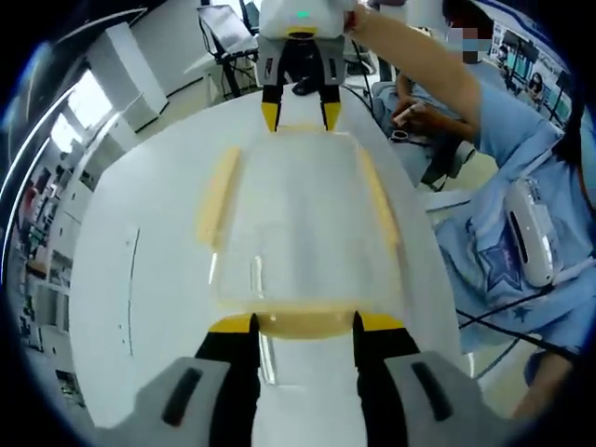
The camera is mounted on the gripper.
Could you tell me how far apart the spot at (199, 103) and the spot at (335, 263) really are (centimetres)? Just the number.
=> 335.8
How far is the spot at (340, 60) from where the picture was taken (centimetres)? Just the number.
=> 16.1
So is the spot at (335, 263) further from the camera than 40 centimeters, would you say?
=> no
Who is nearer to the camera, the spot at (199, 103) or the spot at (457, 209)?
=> spot at (457, 209)
